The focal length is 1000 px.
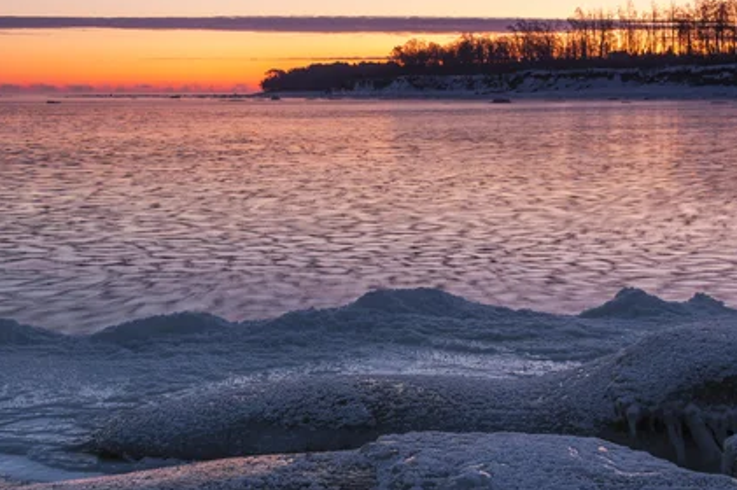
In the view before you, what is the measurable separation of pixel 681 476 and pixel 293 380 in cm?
231

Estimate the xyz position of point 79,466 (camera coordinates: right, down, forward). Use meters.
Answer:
(-1.32, 1.01, 4.60)

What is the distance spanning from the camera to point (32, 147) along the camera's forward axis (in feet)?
103

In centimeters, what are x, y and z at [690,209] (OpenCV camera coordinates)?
(469, -52, 1451)

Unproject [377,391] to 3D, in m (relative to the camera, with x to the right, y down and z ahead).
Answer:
(0.04, 0.72, 4.94)

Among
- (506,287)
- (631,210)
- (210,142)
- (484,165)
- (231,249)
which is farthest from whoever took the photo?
(210,142)

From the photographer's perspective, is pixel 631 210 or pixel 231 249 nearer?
pixel 231 249

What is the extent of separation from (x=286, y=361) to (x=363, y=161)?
19016mm

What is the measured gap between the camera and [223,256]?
431 inches

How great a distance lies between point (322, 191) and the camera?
17.8m

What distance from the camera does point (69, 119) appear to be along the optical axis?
2554 inches

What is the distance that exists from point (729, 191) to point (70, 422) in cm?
1391

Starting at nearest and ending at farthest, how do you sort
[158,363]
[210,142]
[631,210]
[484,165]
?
[158,363], [631,210], [484,165], [210,142]

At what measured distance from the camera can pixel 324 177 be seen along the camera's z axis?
68.0 feet

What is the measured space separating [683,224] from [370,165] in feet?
38.7

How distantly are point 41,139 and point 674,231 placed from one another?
30158 mm

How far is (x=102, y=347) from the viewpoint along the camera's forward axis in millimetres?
6723

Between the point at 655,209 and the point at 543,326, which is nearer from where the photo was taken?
the point at 543,326

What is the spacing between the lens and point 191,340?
684 centimetres

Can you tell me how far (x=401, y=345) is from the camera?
6687mm

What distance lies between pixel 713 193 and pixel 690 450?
12956 mm

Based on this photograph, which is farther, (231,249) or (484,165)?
(484,165)

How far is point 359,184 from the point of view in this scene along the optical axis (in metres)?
19.1
